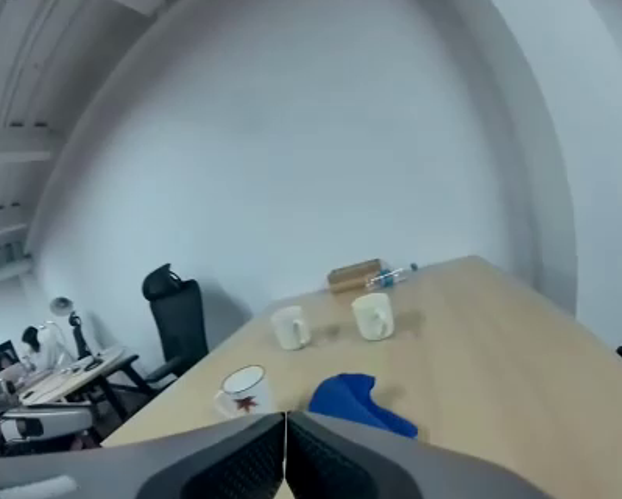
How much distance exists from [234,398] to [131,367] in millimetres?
1194

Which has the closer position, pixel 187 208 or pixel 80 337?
pixel 187 208

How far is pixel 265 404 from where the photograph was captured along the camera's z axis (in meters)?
0.317

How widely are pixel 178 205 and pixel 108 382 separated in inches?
50.91

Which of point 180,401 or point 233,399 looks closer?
point 233,399

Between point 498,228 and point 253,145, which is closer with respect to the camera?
point 498,228

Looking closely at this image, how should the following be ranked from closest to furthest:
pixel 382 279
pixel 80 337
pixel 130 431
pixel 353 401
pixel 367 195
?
pixel 353 401, pixel 130 431, pixel 382 279, pixel 367 195, pixel 80 337

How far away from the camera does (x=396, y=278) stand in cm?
88.2

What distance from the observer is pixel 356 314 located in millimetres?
524

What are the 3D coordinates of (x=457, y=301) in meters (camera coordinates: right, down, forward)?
(0.386, 0.122, 0.561)

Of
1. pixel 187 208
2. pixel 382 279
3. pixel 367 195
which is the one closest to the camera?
pixel 382 279

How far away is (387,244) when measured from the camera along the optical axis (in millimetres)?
1017

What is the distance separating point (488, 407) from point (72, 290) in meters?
3.530

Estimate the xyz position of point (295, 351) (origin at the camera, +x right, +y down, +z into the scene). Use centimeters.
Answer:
(-3.9, 26.6, 57.5)

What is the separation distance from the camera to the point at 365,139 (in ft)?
3.201

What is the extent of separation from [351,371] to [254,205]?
0.941 meters

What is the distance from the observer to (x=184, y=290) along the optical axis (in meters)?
1.111

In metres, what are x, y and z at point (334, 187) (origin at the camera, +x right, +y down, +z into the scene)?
(0.102, -0.269, 1.044)

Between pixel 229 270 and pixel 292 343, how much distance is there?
812 mm

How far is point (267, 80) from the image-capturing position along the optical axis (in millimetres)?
1035

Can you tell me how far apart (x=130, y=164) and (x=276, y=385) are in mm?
1720

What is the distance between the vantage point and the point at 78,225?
1687mm

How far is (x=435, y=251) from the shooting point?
0.961 metres
